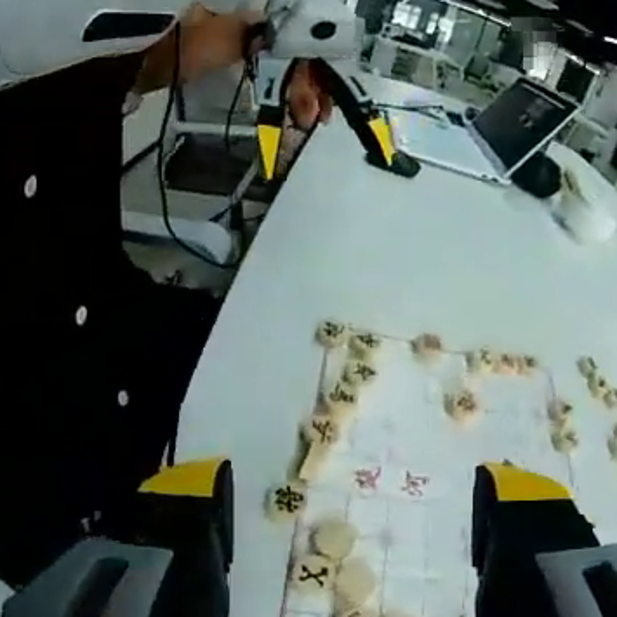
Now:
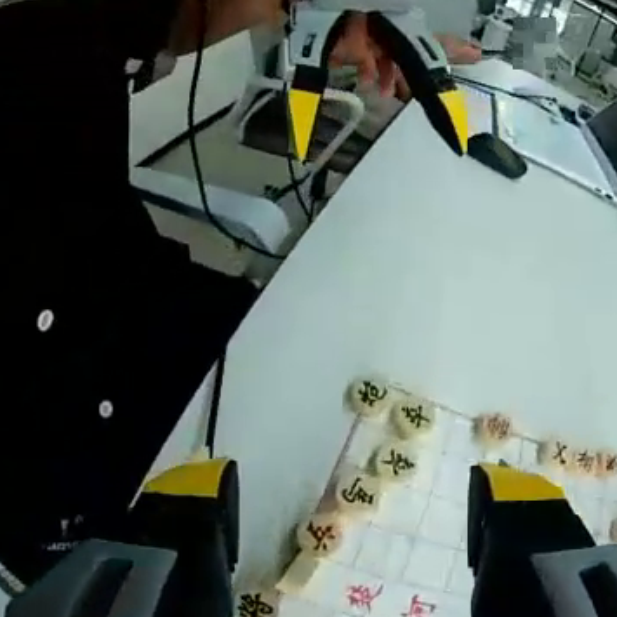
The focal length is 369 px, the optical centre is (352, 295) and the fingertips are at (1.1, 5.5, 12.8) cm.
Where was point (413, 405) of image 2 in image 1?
[365, 334]
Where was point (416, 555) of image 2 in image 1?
[397, 439]
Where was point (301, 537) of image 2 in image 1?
[309, 434]
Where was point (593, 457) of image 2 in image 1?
[513, 359]
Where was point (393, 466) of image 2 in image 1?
[361, 374]
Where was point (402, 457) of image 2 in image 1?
[366, 367]
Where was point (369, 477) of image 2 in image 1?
[346, 384]
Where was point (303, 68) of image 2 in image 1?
[266, 107]
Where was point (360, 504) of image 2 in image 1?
[345, 403]
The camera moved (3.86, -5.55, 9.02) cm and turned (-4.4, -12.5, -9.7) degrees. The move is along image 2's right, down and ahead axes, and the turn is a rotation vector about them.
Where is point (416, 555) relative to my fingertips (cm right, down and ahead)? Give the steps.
In image 1: (397, 439)
Lens distortion: too large to triangulate
Depth: about 18.0 cm
Right of the camera: about 3.8 cm
Down from the camera: about 15.7 cm
From the fingertips = (right, down, depth) - fingertips = (3.8, 15.7, 18.0) - (1.1, 5.5, 12.8) = (2.7, 10.2, 5.2) cm
Between the fingers? no
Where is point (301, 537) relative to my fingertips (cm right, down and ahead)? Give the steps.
In image 1: (309, 434)
Lens distortion: too large to triangulate
Depth: about 16.8 cm
Right of the camera: about -2.8 cm
Down from the camera: about 13.2 cm
From the fingertips = (right, down, depth) - fingertips = (-2.8, 13.2, 16.8) - (1.1, 5.5, 12.8) = (-3.9, 7.7, 4.0) cm
Between the fingers? no
